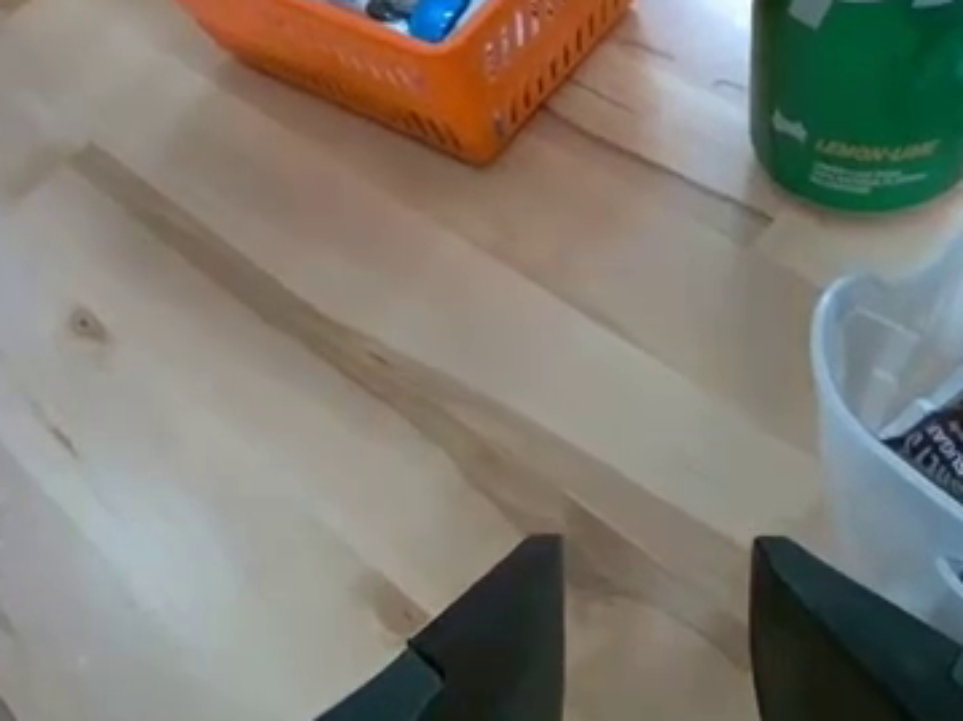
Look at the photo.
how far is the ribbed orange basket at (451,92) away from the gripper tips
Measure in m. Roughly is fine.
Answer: 0.18 m
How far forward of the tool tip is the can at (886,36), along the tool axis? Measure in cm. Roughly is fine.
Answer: 11 cm
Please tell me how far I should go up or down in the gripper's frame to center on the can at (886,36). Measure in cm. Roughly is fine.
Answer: 7 cm up
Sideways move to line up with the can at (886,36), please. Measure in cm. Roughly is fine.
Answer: 5 cm right
